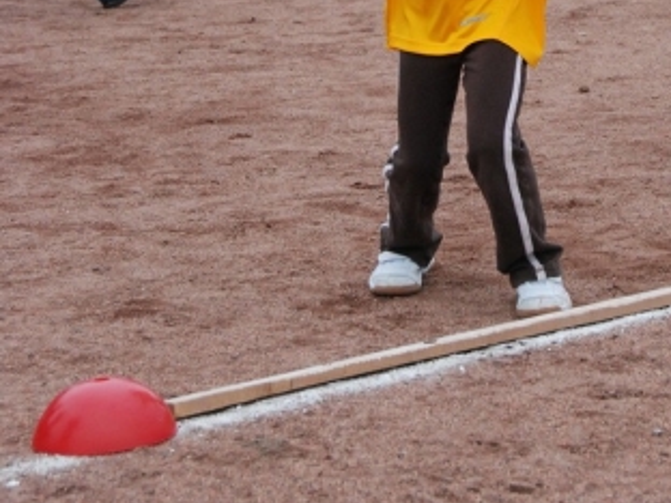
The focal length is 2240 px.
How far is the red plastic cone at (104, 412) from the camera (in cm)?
372.1
